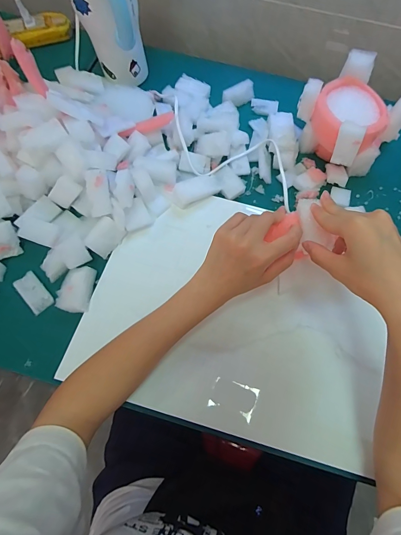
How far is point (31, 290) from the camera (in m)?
0.409
